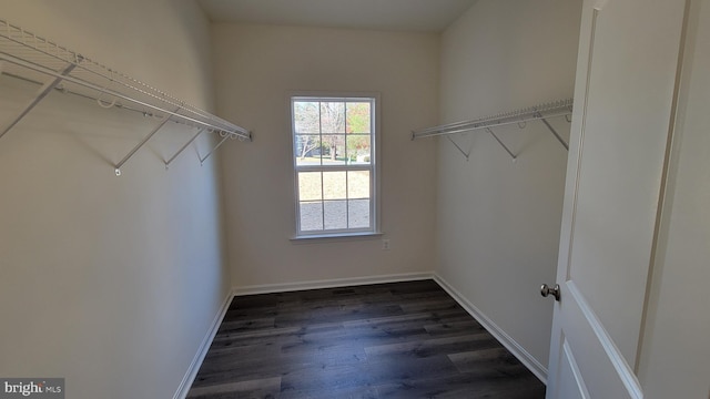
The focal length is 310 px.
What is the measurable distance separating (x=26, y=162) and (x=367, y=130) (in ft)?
8.89

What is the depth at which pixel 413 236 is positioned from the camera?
3438 mm

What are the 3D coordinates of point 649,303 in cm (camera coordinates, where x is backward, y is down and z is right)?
(-61, 20, 58)

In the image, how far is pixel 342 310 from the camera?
2.83 metres

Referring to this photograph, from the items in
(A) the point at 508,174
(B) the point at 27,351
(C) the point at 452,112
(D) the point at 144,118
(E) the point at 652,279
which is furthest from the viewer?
(C) the point at 452,112

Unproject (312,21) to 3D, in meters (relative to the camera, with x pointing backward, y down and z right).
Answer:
(-2.81, -1.62, -0.39)

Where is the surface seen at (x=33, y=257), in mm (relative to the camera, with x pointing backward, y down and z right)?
(-862, 162, -893)

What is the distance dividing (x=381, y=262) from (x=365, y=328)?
0.96m

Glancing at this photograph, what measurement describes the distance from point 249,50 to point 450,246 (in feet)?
8.91

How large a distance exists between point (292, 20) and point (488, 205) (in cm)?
235

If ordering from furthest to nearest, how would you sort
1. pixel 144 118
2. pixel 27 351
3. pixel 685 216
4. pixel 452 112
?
pixel 452 112 → pixel 144 118 → pixel 27 351 → pixel 685 216

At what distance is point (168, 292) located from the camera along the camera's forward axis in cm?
169

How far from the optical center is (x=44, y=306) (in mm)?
892

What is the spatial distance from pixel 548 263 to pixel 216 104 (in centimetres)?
291

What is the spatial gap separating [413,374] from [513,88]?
2035 millimetres

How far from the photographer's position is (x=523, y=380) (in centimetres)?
195

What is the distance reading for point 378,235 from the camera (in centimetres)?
337

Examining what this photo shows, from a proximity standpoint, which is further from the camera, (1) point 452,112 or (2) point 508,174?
(1) point 452,112

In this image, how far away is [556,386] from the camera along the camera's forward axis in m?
1.12

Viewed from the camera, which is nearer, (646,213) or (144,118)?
(646,213)

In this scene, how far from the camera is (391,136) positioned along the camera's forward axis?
3.23 m

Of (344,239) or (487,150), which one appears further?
(344,239)

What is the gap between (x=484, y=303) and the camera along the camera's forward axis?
8.48ft
